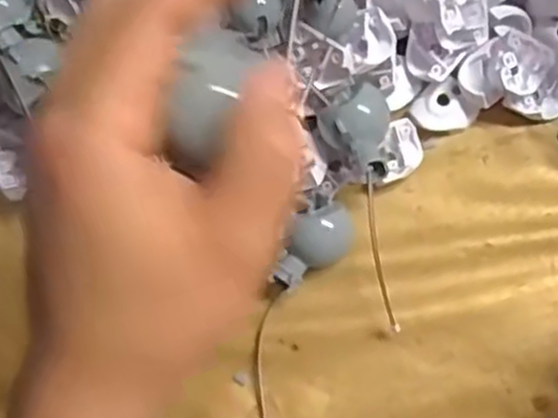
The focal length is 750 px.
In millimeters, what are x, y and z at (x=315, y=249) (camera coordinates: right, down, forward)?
(19, 21, 379)

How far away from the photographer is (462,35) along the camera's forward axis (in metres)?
0.385

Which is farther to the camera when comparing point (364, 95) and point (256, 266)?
point (364, 95)

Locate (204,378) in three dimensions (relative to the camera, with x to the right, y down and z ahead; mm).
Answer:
(-38, 87, 391)

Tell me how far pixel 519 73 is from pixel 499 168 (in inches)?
2.01

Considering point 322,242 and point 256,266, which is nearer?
point 256,266

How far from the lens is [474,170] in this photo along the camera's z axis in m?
0.399

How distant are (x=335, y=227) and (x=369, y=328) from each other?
56mm

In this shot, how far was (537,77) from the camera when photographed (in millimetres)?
386

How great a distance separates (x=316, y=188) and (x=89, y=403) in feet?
0.697

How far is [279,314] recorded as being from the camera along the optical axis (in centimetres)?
39.5

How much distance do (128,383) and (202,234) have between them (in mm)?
44

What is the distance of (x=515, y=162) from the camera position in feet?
1.305

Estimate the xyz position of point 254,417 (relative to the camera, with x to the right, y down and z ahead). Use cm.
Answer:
(-1.2, 10.7, 38.5)

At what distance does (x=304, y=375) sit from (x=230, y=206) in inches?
8.72

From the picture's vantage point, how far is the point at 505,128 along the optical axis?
405mm

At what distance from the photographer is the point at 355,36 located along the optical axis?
38.6 centimetres

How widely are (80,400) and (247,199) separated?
2.59 inches

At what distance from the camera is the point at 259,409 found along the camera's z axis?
38.6 cm

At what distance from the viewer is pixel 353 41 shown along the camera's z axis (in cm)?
38.8
